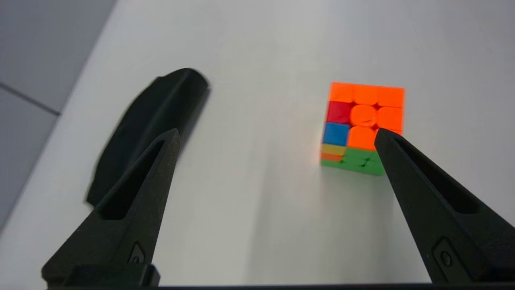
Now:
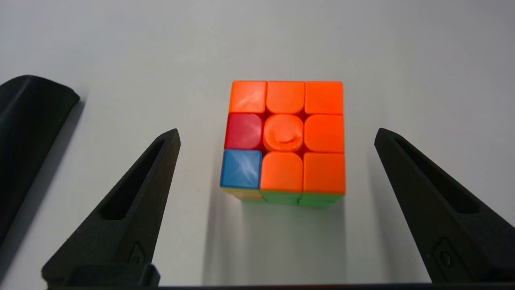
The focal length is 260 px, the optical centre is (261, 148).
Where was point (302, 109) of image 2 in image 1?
[376, 103]
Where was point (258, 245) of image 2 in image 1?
[331, 194]
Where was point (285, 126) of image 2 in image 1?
[365, 111]
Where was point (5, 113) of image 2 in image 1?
[174, 90]
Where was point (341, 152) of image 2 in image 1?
[400, 130]
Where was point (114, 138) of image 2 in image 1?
[232, 115]
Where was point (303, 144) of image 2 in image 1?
[376, 123]
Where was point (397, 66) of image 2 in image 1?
[444, 82]
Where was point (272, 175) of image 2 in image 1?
[355, 139]
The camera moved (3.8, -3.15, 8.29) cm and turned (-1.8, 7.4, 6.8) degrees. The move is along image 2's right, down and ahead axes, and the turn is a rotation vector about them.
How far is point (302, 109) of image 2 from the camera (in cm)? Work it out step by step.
In image 1: (376, 103)
Lens distortion: small
Without the rotation = (376, 103) rotated by (1.8, -7.4, -6.8) degrees = (332, 86)
Parallax in x = 332 - 302 = 30 px
Pixels from centre = 332 - 261 = 71 px
Depth = (focal length * move right - pixels from centre * move ahead) / parallax = (260 * 3.8 - 71 * 8.29) / 30 = (988 - 588.59) / 30 = 399.41 / 30 = 13.3 cm
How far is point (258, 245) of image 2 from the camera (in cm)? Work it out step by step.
In image 1: (331, 194)
Lens distortion: small
Without the rotation = (331, 194) rotated by (1.8, -7.4, -6.8) degrees = (300, 178)
Parallax in y = 178 - 245 = -67 px
Pixels from centre = 178 - 148 = 30 px
Depth = (focal length * move down - pixels from centre * move ahead) / parallax = (260 * (-3.15) - 30 * 8.29) / (-67) = (-819 - 248.7) / (-67) = -1067.7 / (-67) = 15.9 cm
